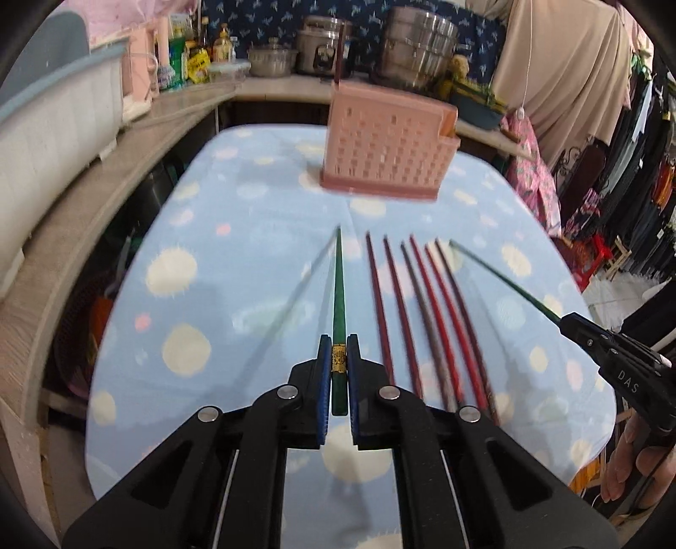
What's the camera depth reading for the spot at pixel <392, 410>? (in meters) 0.067m
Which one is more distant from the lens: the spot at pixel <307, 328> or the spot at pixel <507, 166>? the spot at pixel <507, 166>
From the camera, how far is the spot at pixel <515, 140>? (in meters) 0.791m
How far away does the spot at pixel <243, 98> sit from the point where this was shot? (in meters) 0.557m
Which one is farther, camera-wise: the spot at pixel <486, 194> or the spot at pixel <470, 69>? the spot at pixel <470, 69>
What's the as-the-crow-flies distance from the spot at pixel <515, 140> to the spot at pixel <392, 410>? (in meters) 1.180m
